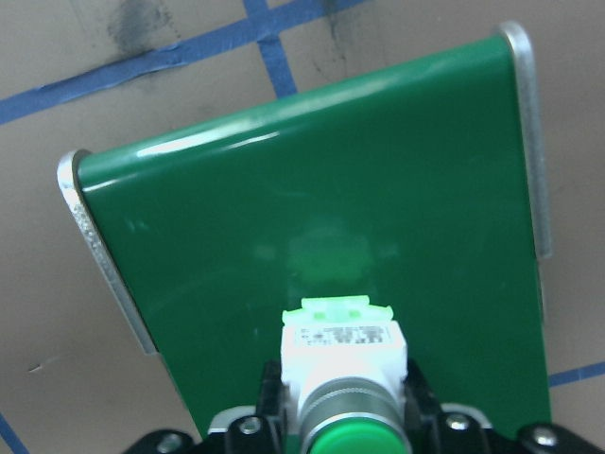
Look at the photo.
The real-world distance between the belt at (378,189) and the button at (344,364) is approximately 2.4 in.
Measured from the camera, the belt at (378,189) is 6.0 in away.
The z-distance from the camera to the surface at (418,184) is 6.0 in.
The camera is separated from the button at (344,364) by 5.1 in.
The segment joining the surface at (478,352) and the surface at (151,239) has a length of 5.3 in.
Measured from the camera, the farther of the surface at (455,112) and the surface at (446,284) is the surface at (446,284).
